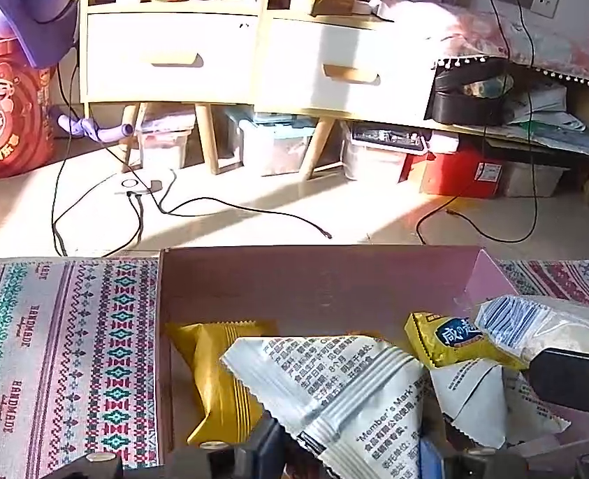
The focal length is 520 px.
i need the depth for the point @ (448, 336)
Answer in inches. 12.7 in
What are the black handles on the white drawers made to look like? The handles are light tan, not black.
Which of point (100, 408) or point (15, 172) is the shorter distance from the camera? point (100, 408)
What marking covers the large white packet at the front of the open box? Rows of small dark printed text
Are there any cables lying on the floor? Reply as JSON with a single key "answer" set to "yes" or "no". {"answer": "yes"}
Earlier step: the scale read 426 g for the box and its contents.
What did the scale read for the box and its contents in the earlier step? The scale read 426 g.
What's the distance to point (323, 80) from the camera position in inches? 43.9 in
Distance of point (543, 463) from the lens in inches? 9.2 in
